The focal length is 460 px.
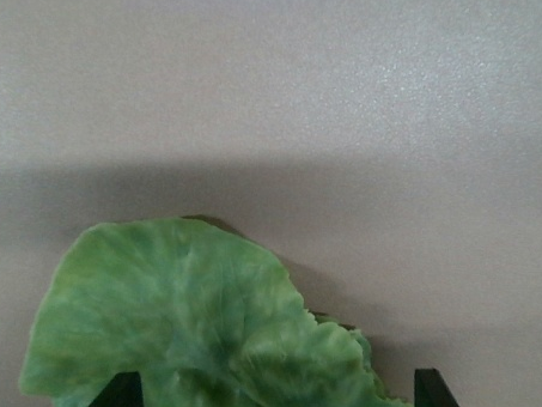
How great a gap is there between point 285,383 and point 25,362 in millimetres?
101

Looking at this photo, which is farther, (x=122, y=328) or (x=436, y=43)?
(x=122, y=328)

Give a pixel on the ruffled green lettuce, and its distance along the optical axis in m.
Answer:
[200, 351], 0.180 m

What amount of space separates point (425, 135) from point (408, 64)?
2.6 centimetres

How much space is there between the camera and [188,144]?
0.561 feet

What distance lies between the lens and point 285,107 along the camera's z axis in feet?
0.544

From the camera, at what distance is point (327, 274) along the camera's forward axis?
0.174 m

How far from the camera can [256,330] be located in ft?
0.569

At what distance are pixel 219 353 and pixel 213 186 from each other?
0.064 m

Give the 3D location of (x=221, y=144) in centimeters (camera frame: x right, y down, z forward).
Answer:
(-1.7, -2.1, 17.0)

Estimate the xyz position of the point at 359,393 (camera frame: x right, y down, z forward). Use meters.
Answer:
(0.033, 0.070, 0.168)

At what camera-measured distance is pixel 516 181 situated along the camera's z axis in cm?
16.2

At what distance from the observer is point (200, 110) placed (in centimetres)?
16.9

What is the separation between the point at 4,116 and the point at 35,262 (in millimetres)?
55

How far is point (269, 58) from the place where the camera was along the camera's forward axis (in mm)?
164

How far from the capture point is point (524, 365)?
17.2 cm

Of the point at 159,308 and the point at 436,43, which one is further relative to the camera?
the point at 159,308
